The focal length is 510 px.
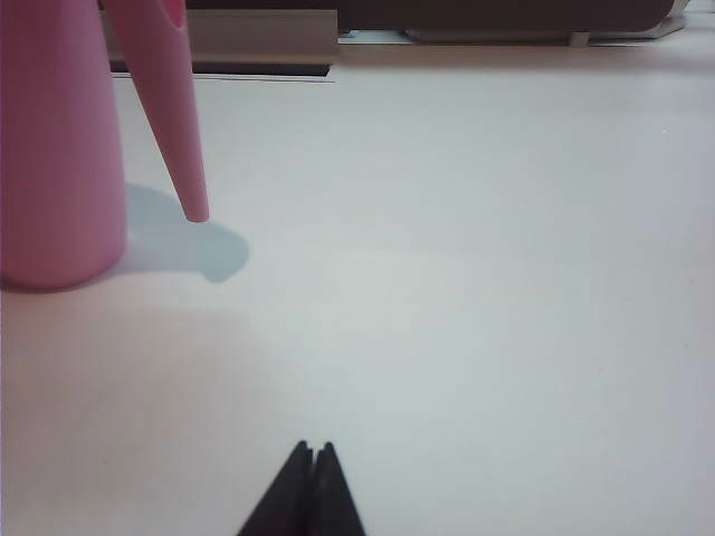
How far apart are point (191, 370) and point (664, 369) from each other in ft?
0.774

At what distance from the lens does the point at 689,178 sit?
39.8cm

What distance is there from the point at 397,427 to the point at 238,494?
2.84 inches

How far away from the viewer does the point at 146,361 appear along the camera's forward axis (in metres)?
0.263

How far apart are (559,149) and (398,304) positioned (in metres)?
0.246

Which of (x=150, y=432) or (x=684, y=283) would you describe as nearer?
(x=150, y=432)

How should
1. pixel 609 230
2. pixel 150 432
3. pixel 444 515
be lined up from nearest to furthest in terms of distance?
pixel 444 515 < pixel 150 432 < pixel 609 230

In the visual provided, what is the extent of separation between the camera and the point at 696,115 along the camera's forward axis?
494mm

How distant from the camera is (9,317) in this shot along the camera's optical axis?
0.291 m

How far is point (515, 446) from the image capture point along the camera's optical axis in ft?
0.725

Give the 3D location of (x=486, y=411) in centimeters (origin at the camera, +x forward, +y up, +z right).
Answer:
(23.5, -6.7, 5.7)

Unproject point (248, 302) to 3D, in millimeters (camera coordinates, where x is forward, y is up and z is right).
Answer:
(297, -21, -68)

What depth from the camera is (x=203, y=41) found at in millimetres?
694

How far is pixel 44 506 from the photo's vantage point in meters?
0.205

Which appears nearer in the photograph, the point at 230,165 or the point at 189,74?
the point at 189,74

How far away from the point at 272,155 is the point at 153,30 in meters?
0.231

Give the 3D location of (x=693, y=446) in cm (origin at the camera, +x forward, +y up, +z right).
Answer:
(21.9, -7.7, 14.2)

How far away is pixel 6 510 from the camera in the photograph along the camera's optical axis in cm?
20.3

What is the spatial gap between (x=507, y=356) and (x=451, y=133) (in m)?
0.272

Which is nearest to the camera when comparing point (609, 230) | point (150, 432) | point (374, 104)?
point (150, 432)

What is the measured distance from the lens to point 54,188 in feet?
0.878

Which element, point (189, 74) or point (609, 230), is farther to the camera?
point (609, 230)

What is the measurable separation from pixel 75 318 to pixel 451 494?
224 millimetres
